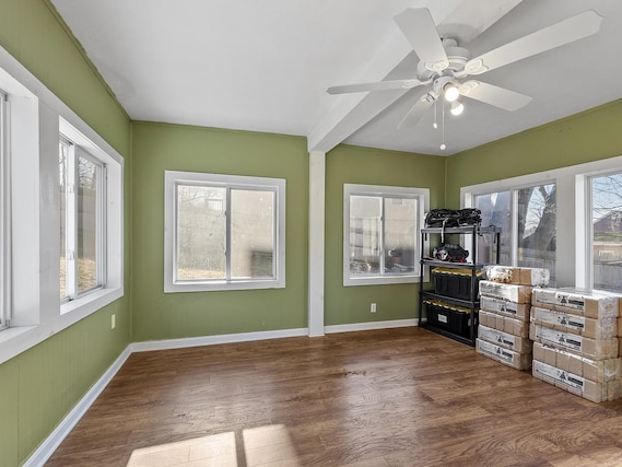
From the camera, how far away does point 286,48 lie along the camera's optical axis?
217 centimetres

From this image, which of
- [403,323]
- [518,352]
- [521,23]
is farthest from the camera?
[403,323]

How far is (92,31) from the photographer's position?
6.71 ft

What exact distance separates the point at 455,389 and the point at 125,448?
8.09 feet

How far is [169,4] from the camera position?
179 centimetres

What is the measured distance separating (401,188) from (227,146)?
2.49 metres

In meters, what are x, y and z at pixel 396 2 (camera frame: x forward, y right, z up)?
(1.71, 0.46, 1.25)

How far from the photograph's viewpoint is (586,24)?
1219 mm

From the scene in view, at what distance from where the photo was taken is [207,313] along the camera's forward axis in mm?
3806

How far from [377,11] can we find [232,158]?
2.51 meters

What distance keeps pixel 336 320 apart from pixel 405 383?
5.28 ft

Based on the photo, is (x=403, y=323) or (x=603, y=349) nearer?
(x=603, y=349)

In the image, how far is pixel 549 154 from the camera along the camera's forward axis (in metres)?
3.44

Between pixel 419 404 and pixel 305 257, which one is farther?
pixel 305 257

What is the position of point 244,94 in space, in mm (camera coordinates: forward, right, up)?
(2896, -598, 1253)

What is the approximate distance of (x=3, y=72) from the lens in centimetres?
146

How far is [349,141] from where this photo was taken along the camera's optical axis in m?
4.28

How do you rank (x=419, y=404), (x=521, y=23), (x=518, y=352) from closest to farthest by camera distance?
1. (x=521, y=23)
2. (x=419, y=404)
3. (x=518, y=352)

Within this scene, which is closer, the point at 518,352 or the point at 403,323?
the point at 518,352

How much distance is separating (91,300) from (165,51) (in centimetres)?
193

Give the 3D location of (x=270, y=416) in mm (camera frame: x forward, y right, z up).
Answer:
(2309, -289, -1317)

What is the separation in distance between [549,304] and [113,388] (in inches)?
154

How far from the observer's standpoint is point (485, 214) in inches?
172
